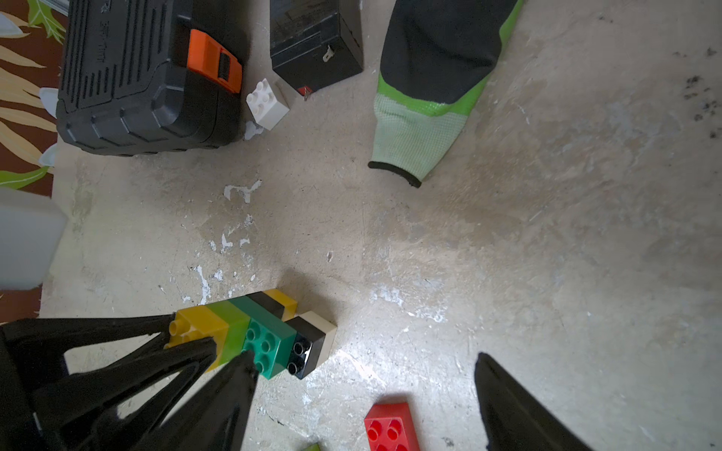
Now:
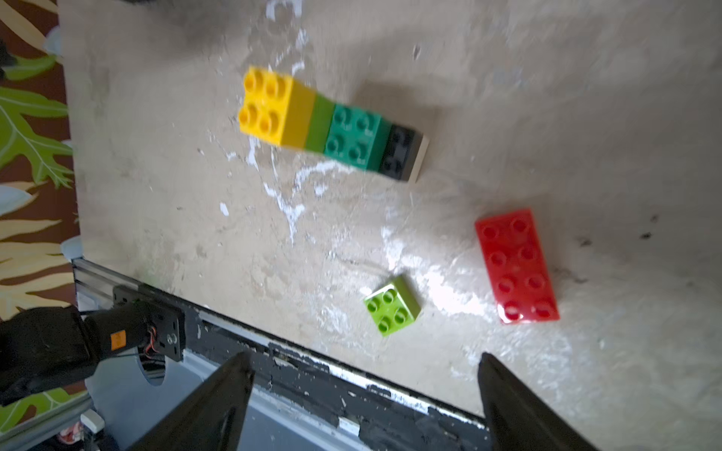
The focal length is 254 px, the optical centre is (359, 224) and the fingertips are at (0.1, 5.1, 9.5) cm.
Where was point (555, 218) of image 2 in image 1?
[428, 416]
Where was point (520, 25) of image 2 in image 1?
[396, 259]
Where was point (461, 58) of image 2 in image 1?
[359, 271]
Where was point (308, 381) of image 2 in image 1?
out of view
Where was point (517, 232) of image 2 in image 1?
[391, 439]
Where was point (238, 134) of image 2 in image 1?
[194, 282]
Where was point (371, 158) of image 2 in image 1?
[275, 369]
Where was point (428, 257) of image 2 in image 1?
[338, 430]
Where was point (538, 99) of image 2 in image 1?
[411, 317]
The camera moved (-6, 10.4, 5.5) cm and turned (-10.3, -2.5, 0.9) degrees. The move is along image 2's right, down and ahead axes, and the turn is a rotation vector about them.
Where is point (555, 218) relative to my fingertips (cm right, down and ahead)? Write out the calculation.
In image 1: (428, 416)
Lens distortion: small, but non-square pixels can throw off triangulation
Depth by eye ≈ 16.0 cm
Right of the camera = (x − centre x) × depth / focal length = (555 − 359) × 16.0 / 254 = 12.3 cm
Down from the camera = (y − centre y) × depth / focal length = (218 − 224) × 16.0 / 254 = -0.4 cm
Offset = (right, down, depth) − fingertips = (12.3, -0.4, 16.0) − (0.1, 5.1, 9.5) = (12.2, -5.5, 6.5) cm
Between the fingers? no
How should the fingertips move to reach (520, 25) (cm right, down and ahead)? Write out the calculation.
In image 1: (396, 259)
Lens distortion: small, but non-square pixels can throw off triangulation
Depth by eye ≈ 15.8 cm
Right of the camera ≈ 10.0 cm
Down from the camera ≈ -11.6 cm
Offset = (right, down, depth) − fingertips = (10.0, -11.6, 15.8) − (0.1, 5.1, 9.5) = (9.9, -16.7, 6.3) cm
Between the fingers? no
